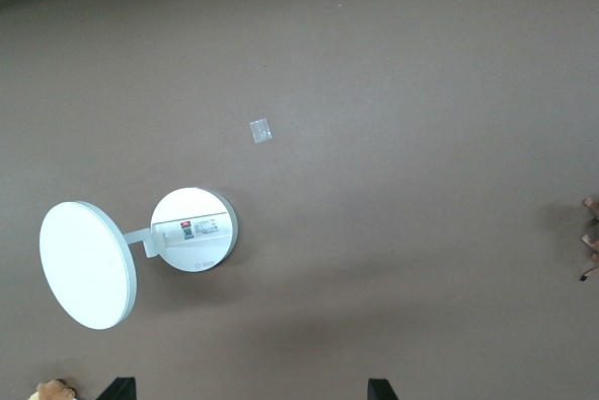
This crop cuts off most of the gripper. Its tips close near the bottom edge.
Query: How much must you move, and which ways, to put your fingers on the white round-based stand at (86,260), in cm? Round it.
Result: 16 to the left / 3 up / 18 forward
